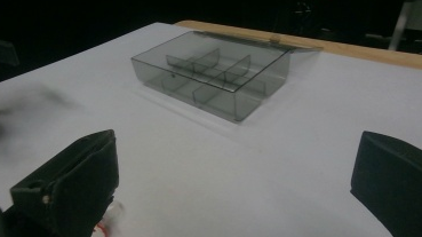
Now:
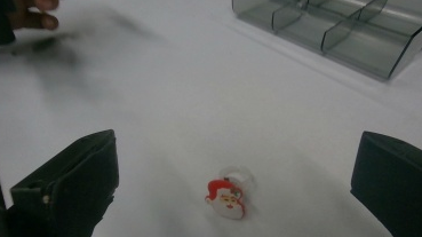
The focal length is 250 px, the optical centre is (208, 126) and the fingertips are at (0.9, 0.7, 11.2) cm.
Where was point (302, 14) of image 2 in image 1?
[189, 79]
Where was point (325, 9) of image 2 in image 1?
[204, 75]
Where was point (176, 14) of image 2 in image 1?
[98, 86]
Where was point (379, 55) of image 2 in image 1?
[235, 104]
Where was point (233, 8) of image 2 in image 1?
[139, 78]
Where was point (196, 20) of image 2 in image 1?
[112, 89]
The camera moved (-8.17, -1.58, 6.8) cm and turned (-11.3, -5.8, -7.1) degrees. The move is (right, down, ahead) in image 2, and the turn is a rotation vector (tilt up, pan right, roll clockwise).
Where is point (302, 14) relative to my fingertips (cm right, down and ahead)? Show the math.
In image 1: (189, 79)
Lens distortion: small
Corrected for the turn = (189, 79) rotated by (11.3, 5.8, 7.1) degrees = (223, 25)
Parallax in x = 223 - 302 = -79 px
Pixels from centre = 223 - 208 = 15 px
Depth = (focal length * move right - pixels from centre * move ahead) / parallax = (250 * (-8.17) - 15 * 6.8) / (-79) = (-2042.5 - 102) / (-79) = -2144.5 / (-79) = 27.1 cm
Right of the camera ≈ 10.3 cm
Down from the camera ≈ -12.3 cm
From the fingertips = (right, down, depth) - fingertips = (10.3, -12.3, 27.1) - (0.9, 0.7, 11.2) = (9.4, -13.0, 15.9) cm
Between the fingers? no
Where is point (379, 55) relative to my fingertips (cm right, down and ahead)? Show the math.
In image 1: (235, 104)
Lens distortion: small
Corrected for the turn = (235, 104) rotated by (11.3, 5.8, 7.1) degrees = (268, 57)
Parallax in x = 268 - 379 = -111 px
Pixels from centre = 268 - 208 = 60 px
Depth = (focal length * move right - pixels from centre * move ahead) / parallax = (250 * (-8.17) - 60 * 6.8) / (-111) = (-2042.5 - 408) / (-111) = -2450.5 / (-111) = 22.1 cm
Right of the camera = (x - centre x) * depth / focal length = (379 - 208) * 22.1 / 250 = 15.1 cm
Down from the camera = (y - centre y) * depth / focal length = (55 - 126) * 22.1 / 250 = -6.3 cm
From the fingertips = (right, down, depth) - fingertips = (15.1, -6.3, 22.1) - (0.9, 0.7, 11.2) = (14.2, -7.0, 10.9) cm
Between the fingers? no
